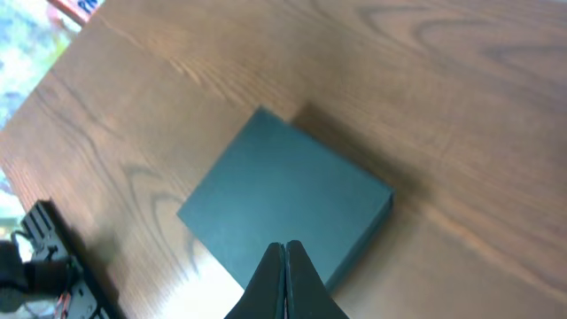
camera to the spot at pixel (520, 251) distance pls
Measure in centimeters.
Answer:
30.4 cm
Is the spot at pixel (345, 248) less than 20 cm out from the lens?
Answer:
no
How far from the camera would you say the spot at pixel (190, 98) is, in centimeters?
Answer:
55.2 cm
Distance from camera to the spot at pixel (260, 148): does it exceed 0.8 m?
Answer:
no
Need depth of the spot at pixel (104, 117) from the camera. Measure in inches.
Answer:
24.9 in
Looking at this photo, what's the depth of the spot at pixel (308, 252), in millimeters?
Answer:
300 mm
